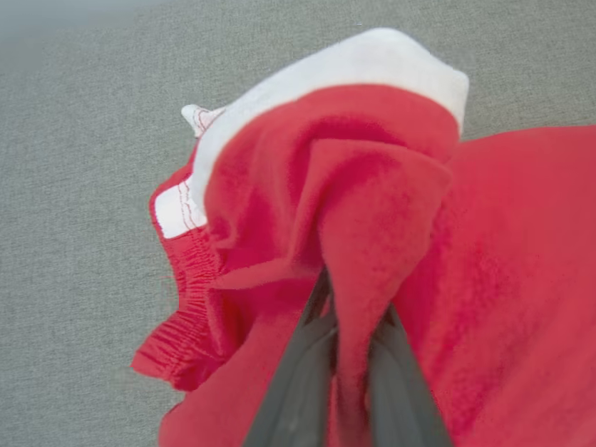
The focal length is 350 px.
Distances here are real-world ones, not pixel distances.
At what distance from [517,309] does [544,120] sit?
0.120 m

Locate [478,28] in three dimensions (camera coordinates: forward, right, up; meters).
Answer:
(0.224, 0.122, 0.135)

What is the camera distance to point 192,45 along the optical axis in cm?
26.8

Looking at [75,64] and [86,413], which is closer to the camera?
[86,413]

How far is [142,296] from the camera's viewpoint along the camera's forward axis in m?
0.216

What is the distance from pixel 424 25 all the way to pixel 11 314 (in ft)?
1.051

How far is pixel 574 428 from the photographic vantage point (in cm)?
14.9

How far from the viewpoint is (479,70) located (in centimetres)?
21.2

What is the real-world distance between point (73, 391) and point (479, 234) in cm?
24.1

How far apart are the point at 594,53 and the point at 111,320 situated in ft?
1.140

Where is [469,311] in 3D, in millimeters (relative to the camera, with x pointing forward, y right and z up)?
(166, 87, -45)

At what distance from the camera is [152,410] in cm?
20.1

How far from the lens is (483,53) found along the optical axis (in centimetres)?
21.6

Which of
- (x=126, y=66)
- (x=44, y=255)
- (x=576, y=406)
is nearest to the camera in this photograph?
(x=576, y=406)

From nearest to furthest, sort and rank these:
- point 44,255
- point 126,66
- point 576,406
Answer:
point 576,406 < point 44,255 < point 126,66

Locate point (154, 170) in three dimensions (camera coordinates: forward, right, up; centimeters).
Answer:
(23.7, -8.8, 3.3)

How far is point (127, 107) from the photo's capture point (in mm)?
260

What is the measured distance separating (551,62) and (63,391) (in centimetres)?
35.8

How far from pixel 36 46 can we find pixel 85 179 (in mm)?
141

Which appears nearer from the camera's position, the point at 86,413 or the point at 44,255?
the point at 86,413

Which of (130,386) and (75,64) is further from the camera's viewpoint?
(75,64)

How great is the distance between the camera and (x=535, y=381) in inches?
6.04

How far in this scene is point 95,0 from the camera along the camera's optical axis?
0.432m
